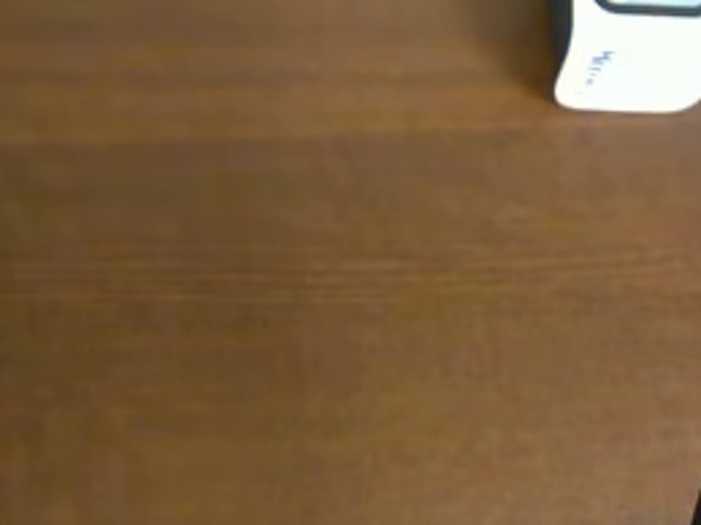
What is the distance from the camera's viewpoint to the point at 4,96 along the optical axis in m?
0.507

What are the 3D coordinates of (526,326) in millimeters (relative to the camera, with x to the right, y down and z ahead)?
(93, 33, 485)

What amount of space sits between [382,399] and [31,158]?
0.242 m

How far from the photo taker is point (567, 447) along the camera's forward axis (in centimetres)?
46.1

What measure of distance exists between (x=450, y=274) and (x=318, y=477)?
132 mm

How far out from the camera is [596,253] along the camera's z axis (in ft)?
1.663

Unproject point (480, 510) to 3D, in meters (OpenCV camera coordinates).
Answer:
(0.062, 0.120, 0.444)

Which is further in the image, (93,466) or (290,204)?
(290,204)

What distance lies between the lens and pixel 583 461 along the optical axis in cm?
45.9

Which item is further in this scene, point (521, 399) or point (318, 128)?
point (318, 128)

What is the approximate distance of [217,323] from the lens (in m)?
0.467

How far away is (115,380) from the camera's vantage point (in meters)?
0.449

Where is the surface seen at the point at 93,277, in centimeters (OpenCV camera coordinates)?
(-14.0, 0.8, 46.9)

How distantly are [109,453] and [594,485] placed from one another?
0.241 meters

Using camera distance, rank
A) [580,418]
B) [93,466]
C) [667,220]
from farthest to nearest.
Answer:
[667,220], [580,418], [93,466]

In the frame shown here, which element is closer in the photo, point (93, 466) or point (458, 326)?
point (93, 466)

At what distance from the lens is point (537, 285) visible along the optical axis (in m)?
0.495

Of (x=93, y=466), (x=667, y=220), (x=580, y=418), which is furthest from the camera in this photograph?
(x=667, y=220)

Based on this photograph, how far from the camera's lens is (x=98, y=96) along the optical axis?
514 millimetres

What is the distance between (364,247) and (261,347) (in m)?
0.081

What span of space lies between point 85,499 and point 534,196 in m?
0.295

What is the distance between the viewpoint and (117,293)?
46.7 centimetres

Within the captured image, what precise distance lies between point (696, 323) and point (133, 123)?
1.098 ft
